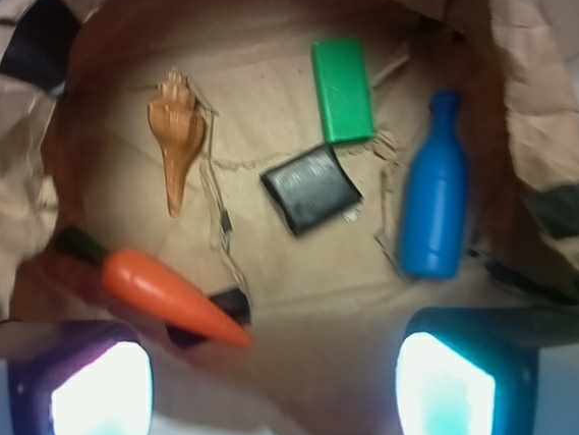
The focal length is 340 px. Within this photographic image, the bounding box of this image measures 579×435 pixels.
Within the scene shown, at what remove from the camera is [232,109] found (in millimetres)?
216

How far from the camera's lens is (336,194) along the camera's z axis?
0.200m

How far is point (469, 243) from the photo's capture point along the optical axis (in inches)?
8.15

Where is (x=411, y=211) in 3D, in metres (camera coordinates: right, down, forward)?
(0.072, -0.004, 0.202)

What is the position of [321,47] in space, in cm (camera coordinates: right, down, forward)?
(2.0, -10.5, 20.7)

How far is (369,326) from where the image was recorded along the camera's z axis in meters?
0.217

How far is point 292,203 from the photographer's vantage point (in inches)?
7.81

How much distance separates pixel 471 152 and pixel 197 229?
0.584 feet

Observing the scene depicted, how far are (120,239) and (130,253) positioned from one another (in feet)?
0.074

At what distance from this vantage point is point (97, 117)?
0.683ft

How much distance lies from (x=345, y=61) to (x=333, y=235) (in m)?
0.108

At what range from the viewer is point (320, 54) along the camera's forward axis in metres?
0.207

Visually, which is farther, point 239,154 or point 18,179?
point 239,154

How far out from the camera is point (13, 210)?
116mm

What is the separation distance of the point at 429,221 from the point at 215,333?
13.9 cm

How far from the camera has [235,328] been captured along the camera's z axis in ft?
0.644

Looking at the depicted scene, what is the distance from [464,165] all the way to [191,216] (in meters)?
0.168

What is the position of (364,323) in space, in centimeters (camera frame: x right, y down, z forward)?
(4.8, 6.8, 21.7)

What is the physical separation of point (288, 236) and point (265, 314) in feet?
0.170

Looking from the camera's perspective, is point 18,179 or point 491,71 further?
point 491,71
